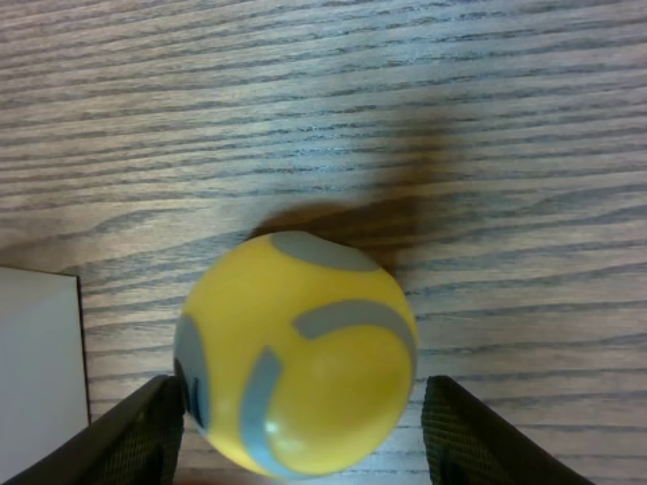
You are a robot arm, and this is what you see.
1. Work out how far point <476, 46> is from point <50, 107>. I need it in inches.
Straight line: 5.0 inches.
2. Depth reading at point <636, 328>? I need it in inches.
The depth is 5.0 inches.
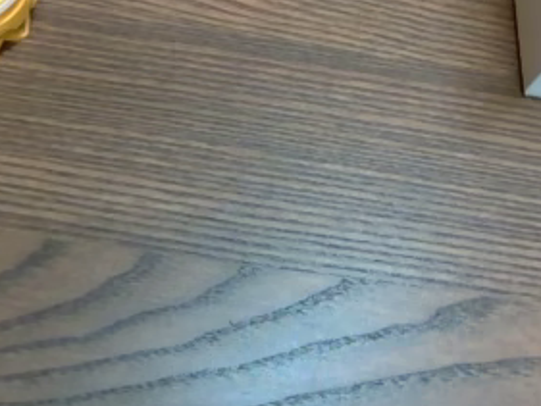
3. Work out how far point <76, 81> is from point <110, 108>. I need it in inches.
Straight line: 0.7 inches.
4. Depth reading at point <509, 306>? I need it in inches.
The depth is 8.2 inches.
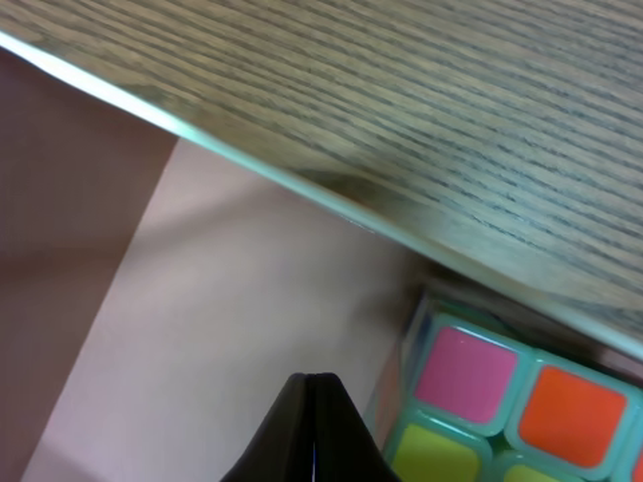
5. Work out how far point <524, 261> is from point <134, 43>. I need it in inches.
Straight line: 6.0 inches.
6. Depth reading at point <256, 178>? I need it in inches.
The depth is 5.8 inches.
